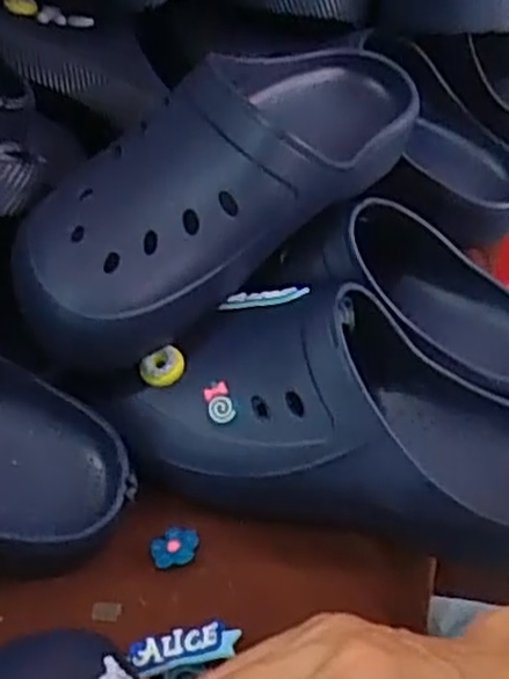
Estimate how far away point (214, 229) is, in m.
0.420
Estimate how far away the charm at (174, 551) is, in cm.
43.2
